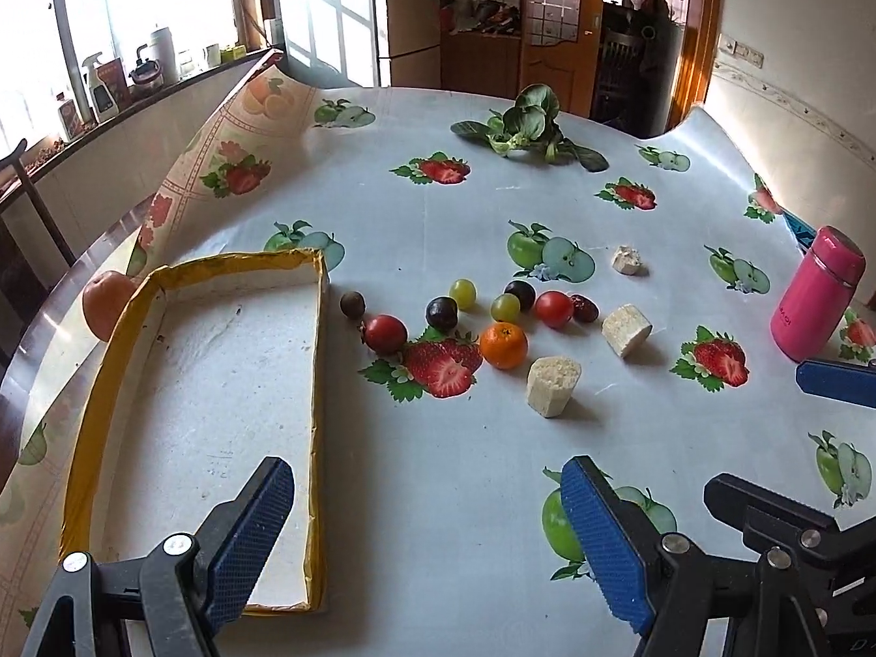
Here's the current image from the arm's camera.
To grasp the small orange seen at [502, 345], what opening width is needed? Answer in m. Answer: 0.036 m
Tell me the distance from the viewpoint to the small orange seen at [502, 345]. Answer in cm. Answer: 28.6 cm
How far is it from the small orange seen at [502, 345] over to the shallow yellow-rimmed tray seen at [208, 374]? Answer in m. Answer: 0.238 m
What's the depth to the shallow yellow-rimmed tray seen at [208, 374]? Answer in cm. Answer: 30.0 cm
